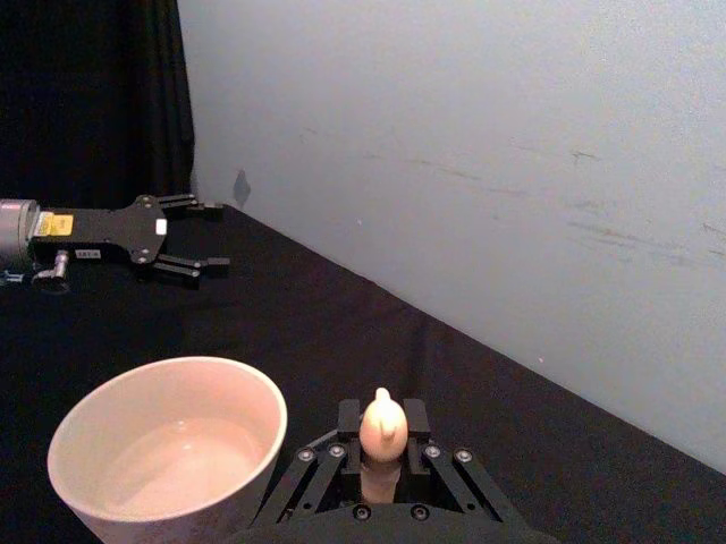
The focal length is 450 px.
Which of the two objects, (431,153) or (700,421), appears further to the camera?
(431,153)

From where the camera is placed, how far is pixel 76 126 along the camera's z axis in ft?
2.845

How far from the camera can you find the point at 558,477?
1.110 ft

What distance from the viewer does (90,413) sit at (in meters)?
0.275

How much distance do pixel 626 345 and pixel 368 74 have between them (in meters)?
0.410

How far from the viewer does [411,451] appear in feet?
0.459

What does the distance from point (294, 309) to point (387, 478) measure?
0.400 metres

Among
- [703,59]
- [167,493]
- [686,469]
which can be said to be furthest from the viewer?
[686,469]

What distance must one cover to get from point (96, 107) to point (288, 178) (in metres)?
0.466

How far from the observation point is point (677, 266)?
1.141 ft

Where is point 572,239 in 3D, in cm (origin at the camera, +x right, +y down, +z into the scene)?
(19.3, -3.0, 40.6)

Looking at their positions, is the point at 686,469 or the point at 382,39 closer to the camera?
the point at 686,469

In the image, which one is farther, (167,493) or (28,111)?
(28,111)

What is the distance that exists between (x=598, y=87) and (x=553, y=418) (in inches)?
11.12

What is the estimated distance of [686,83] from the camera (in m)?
0.317

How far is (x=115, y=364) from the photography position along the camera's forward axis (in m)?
0.423

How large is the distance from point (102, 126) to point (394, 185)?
2.243ft

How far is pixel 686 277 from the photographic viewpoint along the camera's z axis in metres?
0.345

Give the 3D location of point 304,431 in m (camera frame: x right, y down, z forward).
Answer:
(-0.046, 0.130, 0.363)

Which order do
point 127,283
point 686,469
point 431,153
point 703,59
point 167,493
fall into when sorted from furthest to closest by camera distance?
point 127,283, point 431,153, point 686,469, point 703,59, point 167,493

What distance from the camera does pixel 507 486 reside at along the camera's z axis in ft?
1.082

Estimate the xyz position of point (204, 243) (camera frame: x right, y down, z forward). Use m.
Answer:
(-0.250, -0.047, 0.717)

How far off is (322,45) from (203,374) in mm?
465
